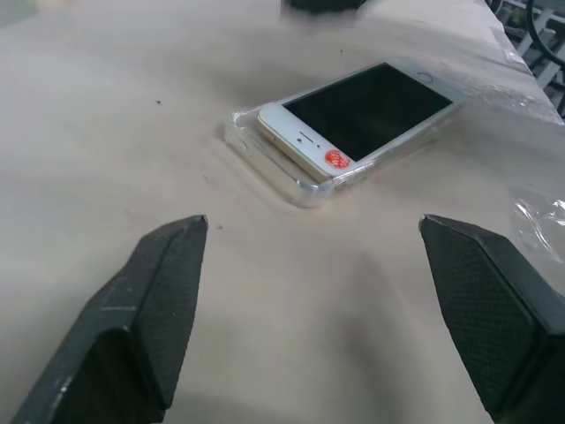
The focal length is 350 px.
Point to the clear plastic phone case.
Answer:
[266, 162]

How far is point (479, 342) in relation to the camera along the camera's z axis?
0.07 meters

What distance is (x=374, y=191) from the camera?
155 millimetres

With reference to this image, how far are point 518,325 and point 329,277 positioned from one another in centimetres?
6.0

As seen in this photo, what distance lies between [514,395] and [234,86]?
17.6 cm

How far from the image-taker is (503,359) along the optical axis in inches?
2.51

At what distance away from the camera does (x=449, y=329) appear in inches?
3.36

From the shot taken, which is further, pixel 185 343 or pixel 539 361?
pixel 185 343

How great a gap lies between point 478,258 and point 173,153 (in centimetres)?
11.8

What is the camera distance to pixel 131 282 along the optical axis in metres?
0.06

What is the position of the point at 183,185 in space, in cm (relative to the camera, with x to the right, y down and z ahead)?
(-3.8, -1.0, 13.3)

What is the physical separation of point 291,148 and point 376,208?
0.04 meters

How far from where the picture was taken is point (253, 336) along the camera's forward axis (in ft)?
0.31

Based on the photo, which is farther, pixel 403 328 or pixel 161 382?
pixel 403 328

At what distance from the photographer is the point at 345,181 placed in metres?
0.14

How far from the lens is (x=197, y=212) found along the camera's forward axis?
0.408 feet

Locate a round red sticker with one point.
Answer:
(335,158)

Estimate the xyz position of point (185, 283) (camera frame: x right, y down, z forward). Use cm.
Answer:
(-2.3, 1.6, 8.2)

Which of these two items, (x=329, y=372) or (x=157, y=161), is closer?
(x=329, y=372)
